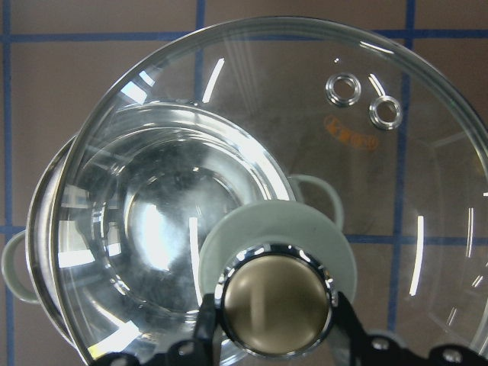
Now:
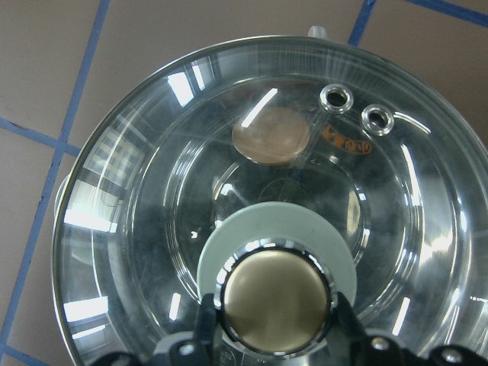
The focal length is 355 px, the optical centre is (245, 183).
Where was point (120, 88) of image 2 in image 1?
[40, 168]
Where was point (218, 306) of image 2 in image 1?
moved
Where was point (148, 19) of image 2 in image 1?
[43, 110]
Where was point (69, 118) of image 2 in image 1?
[8, 204]
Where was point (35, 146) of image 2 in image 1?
out of view
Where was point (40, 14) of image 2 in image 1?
out of view
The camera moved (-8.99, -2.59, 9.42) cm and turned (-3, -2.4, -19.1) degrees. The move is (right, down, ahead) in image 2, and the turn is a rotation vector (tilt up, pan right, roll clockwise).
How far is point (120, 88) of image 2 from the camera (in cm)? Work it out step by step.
Match in image 1: (40, 168)
Lens distortion: small
With the camera's turn undone = (40, 168) rotated by (3, 2.4, 19.1) degrees = (76, 87)
Disparity in x = 76 - 120 = -44 px
Pixels from centre = 76 - 245 = -169 px
Depth = (focal length * move right - pixels from centre * move ahead) / disparity = (355 * (-8.99) - (-169) * 9.42) / (-44) = (-3191.45 - (-1591.98)) / (-44) = -1599.47 / (-44) = 36.4 cm
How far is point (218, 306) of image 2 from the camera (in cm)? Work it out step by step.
Match in image 1: it moved, so can't triangulate
Estimated depth ≈ 14.0 cm
